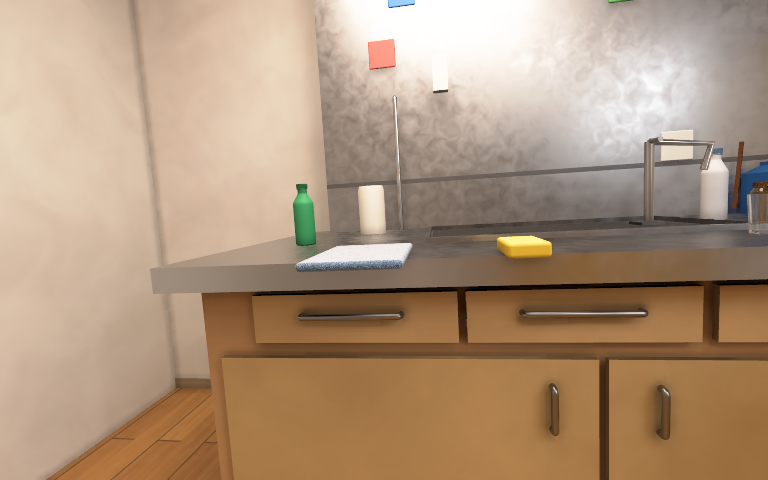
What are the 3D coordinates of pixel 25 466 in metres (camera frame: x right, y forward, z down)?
(-1.385, 1.387, 0.875)

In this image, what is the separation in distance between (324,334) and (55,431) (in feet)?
4.891

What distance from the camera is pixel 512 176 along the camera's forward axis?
158.8cm

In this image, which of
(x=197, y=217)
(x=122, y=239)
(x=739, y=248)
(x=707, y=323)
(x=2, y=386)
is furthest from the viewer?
(x=197, y=217)

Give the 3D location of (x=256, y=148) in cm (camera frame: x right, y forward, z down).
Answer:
(-69.8, 196.5, -50.1)

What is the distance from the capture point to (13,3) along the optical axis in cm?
141.6

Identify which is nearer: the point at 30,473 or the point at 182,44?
the point at 30,473

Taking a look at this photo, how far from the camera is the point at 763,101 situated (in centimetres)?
142.5

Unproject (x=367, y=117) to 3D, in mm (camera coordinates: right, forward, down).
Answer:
(-76, 1655, -564)

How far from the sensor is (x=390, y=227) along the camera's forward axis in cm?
169.1

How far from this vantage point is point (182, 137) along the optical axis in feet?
6.631

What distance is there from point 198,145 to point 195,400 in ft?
4.695

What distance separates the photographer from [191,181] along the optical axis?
2.040m

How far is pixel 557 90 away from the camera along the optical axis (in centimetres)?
152.9

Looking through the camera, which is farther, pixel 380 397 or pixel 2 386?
pixel 2 386

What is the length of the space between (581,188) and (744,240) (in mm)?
860

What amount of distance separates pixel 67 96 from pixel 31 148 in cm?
31.2

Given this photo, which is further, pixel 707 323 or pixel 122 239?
pixel 122 239

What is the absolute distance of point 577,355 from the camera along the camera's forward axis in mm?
811

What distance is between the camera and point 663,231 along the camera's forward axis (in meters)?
0.915

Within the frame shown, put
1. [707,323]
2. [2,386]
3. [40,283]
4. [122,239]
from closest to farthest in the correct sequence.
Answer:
1. [707,323]
2. [2,386]
3. [40,283]
4. [122,239]

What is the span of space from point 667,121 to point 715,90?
0.667ft

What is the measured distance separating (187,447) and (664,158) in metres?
2.403
